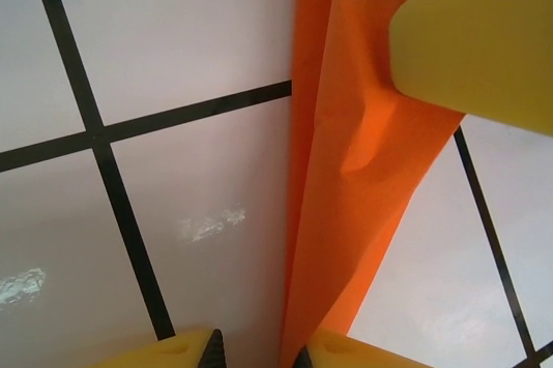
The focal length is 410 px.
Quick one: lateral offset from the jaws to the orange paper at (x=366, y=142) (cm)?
right by 2.4
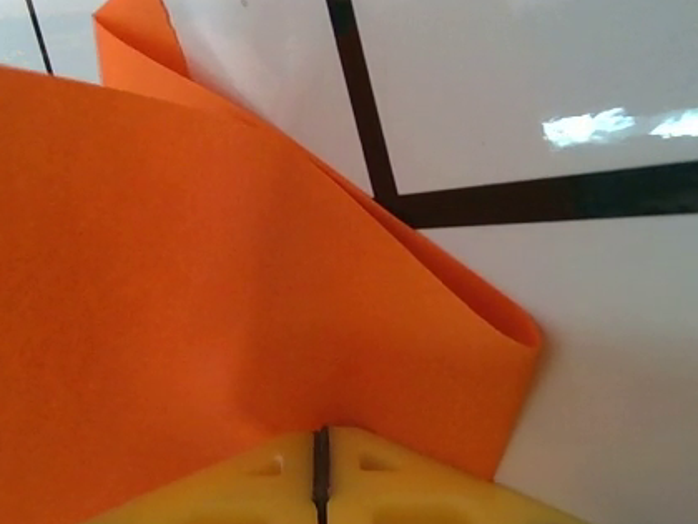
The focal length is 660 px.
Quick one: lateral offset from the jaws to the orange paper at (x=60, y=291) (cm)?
left by 3.5
